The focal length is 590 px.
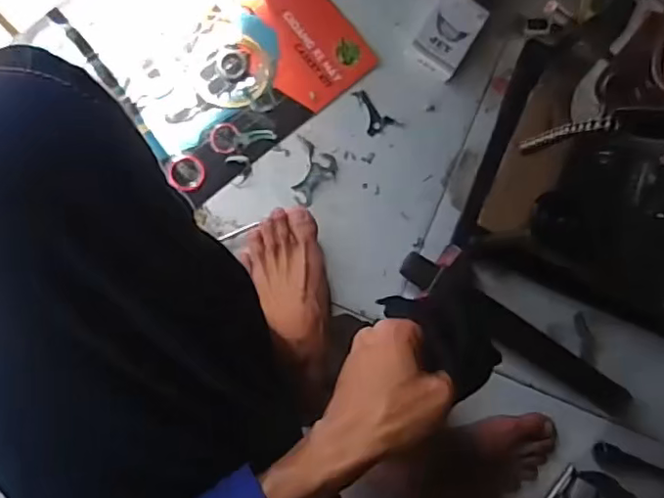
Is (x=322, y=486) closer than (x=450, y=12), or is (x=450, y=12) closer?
(x=322, y=486)

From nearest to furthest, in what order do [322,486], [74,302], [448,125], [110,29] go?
[74,302] → [322,486] → [110,29] → [448,125]

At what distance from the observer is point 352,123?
2.186 ft

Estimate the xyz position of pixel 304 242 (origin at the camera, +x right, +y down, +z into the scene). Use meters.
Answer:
(-0.029, -0.007, 0.614)

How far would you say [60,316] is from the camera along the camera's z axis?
10.34 inches

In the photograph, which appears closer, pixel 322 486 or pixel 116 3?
pixel 322 486

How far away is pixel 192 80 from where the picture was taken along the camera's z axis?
0.636 meters

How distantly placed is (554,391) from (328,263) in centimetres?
30.9

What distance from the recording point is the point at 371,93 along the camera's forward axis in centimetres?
67.0

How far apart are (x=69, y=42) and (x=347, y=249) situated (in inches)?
14.52

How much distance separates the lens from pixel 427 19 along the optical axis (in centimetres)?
66.7

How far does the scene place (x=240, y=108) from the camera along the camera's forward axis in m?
0.641

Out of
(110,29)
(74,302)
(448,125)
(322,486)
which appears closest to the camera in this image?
(74,302)

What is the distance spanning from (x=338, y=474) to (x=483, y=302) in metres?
0.387

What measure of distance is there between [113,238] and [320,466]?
0.571 ft

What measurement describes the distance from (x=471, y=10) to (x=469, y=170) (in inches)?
6.95

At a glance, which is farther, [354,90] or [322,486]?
[354,90]

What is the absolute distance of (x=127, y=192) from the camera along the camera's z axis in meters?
0.259

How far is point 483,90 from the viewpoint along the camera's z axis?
699 millimetres

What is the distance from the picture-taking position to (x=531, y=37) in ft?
2.312

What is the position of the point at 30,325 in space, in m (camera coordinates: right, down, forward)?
(-0.137, 0.035, 0.266)

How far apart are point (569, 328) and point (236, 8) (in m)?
0.529

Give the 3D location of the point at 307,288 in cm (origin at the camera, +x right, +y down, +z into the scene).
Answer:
(-2.6, 4.0, 60.4)
